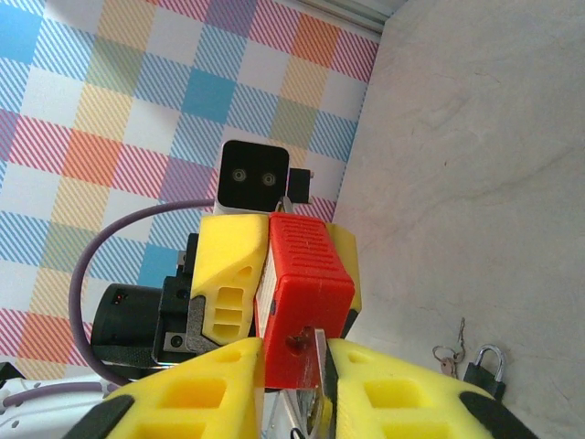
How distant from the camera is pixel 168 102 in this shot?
0.68m

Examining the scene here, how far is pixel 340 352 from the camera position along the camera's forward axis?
80 millimetres

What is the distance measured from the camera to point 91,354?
0.753 ft

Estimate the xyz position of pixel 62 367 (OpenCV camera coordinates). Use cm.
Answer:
(-43.1, 27.9, 67.9)

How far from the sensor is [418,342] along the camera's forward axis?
377 millimetres

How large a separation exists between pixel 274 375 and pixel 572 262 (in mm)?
246

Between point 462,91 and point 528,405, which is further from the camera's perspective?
point 462,91

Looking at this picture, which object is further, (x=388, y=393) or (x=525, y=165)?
(x=525, y=165)

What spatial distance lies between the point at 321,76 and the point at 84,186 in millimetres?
509

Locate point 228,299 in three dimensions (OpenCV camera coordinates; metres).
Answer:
(-0.022, 0.030, 0.136)

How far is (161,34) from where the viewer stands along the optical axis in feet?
2.19

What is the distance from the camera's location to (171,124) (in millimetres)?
684

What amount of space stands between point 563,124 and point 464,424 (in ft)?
1.01

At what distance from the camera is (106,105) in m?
0.66

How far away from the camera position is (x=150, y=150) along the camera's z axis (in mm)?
680

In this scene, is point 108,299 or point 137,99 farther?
point 137,99

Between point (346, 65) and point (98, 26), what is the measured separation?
479 mm

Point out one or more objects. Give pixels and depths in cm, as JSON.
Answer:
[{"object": "silver key", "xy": [320, 359], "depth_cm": 8.6}, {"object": "keyhole", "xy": [294, 341], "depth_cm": 9.8}]
